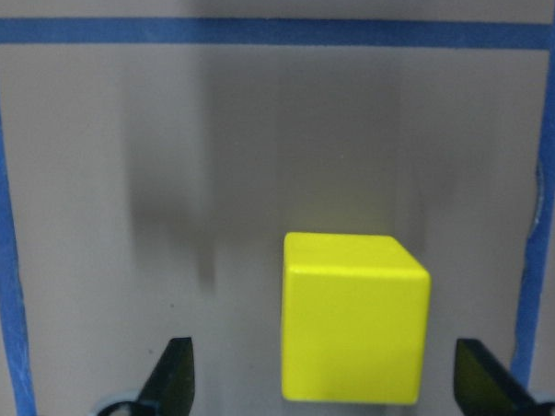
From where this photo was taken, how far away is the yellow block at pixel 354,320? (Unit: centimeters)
14.2 centimeters
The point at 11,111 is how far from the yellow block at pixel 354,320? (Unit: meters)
0.162 meters
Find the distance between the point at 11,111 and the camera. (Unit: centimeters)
17.9 centimeters
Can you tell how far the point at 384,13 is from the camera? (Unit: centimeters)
17.1 centimeters
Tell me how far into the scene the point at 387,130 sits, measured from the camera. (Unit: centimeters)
18.0 centimeters
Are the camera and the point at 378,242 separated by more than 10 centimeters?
yes
